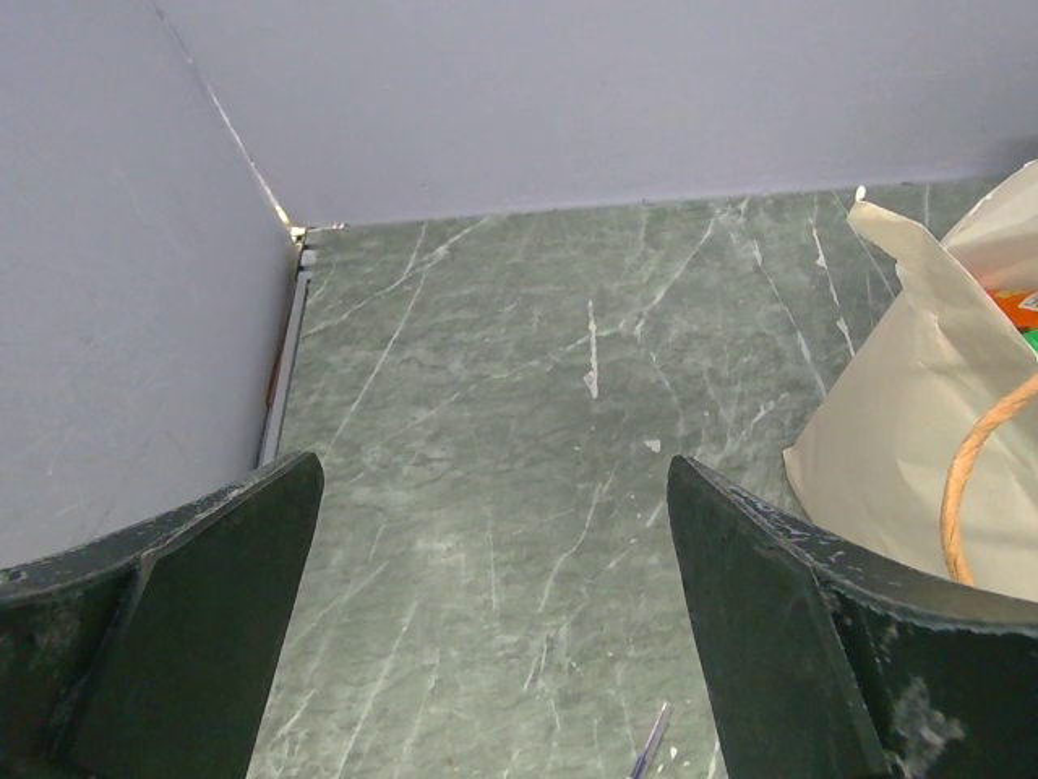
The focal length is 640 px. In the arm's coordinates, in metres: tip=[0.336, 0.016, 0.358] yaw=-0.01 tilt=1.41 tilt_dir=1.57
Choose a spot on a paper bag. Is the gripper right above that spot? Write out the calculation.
Paper bag: pixel (866, 466)
Where the gripper would land: (563, 672)
Error right in the image: about 0.170 m
Error up in the image: about 0.082 m
Image right, in the arm's axes = (cos(yaw), sin(yaw)) = (cos(-0.01), sin(-0.01)) = (1.000, -0.010)
Image up, in the arm's axes = (-sin(yaw), cos(yaw)) = (0.010, 1.000)
Move = error right * image right + error up * image up = 0.170 * (1.000, -0.010) + 0.082 * (0.010, 1.000) = (0.171, 0.080) m
New position = tip + move = (0.336, 0.016) + (0.171, 0.080) = (0.507, 0.096) m
Length of the move = sqrt(0.171^2 + 0.080^2) = 0.189 m
Lined up (within 0.02 m)? 0.189 >= 0.02, so no
